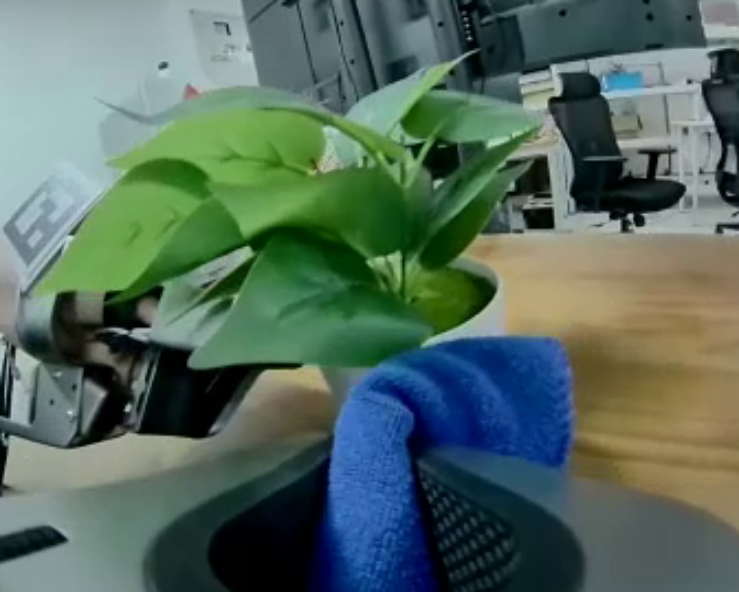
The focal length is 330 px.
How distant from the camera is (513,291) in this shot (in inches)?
11.69

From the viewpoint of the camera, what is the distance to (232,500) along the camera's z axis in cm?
6.6

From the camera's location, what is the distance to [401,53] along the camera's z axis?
61.8 centimetres

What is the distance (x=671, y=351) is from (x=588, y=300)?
0.087m

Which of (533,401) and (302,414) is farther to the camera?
(302,414)

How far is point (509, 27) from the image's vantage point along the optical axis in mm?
487

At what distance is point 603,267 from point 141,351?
383 mm

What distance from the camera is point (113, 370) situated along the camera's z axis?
0.530ft

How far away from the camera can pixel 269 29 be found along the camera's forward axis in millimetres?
831

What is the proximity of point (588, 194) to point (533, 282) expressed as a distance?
5.636ft

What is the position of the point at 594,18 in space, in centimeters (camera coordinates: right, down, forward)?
(38.2, -46.8, 38.8)

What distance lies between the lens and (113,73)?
129.0cm

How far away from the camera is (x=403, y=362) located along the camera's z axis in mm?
108

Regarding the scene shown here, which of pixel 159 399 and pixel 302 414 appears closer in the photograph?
pixel 159 399

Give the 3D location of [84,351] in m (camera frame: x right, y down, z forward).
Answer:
(-0.149, 0.030, 0.144)

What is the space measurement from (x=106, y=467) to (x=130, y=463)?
2.7 cm

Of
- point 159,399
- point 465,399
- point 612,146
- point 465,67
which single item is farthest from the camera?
point 612,146

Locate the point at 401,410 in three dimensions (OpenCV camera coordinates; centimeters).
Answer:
(1.0, 3.5, 10.0)

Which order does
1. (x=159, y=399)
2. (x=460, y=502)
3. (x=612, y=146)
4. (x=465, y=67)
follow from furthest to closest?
(x=612, y=146)
(x=465, y=67)
(x=159, y=399)
(x=460, y=502)

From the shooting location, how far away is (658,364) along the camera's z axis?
0.162m

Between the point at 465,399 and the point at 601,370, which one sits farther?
the point at 601,370

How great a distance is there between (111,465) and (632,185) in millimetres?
2162
